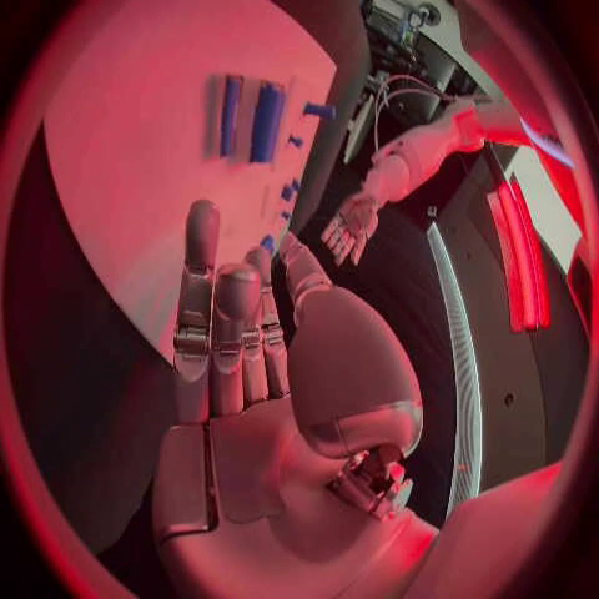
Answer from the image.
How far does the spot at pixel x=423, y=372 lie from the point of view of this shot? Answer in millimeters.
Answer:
1052 millimeters
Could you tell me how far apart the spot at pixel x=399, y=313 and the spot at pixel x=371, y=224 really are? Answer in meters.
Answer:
1.173 meters
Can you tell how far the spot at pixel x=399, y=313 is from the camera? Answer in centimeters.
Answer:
125.7 centimeters
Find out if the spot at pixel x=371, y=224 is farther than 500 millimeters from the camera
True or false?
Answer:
false
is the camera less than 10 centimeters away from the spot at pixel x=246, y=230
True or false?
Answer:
false
